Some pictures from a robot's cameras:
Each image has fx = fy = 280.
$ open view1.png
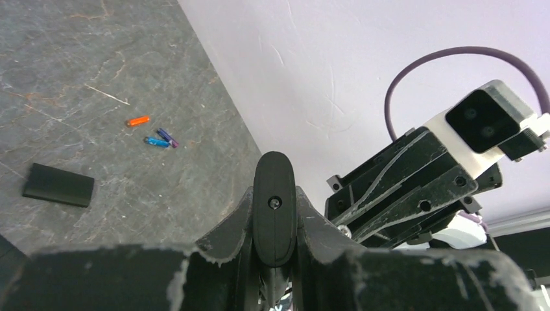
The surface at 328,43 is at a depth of 70.1 centimetres.
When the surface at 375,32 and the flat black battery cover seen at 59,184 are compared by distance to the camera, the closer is the flat black battery cover seen at 59,184.
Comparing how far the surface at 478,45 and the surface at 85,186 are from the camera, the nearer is the surface at 85,186.
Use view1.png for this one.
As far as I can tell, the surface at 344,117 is 75.3 centimetres from the camera.
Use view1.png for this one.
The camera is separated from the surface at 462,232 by 44.0 centimetres.
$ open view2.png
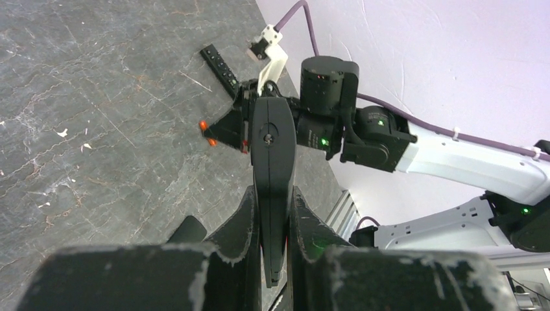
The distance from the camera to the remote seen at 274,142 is 9.7 centimetres.
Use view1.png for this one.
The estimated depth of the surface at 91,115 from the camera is 38.7 centimetres.
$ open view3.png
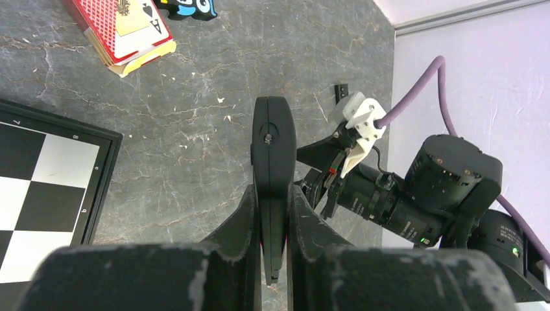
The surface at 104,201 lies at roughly 23.5 centimetres from the camera.
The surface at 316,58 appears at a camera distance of 50.5 centimetres.
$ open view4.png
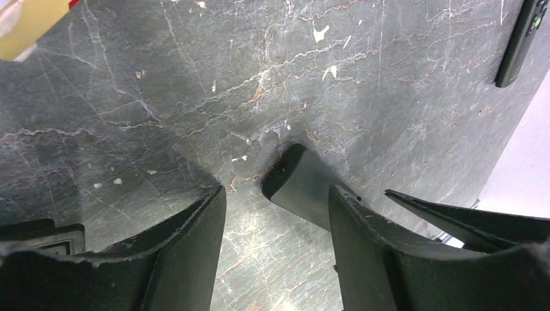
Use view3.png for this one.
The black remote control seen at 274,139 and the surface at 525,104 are 80.8 centimetres apart.
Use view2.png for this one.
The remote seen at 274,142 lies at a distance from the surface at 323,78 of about 23.7 centimetres.
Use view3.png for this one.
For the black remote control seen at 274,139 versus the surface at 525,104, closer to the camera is the black remote control seen at 274,139.
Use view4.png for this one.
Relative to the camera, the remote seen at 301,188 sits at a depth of 17.2 centimetres.
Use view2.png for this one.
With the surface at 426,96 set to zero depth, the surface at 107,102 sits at -35.1 centimetres.
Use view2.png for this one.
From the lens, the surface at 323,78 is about 31.2 centimetres away.
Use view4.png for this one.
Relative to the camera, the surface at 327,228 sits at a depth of 21.8 centimetres.
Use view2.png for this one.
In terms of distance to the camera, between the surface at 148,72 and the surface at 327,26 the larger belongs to the surface at 327,26.
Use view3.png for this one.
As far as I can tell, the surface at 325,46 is 52.9 centimetres from the camera.
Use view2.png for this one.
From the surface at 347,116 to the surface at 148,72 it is 29.0 centimetres.
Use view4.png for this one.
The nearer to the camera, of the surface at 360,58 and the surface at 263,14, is the surface at 263,14.
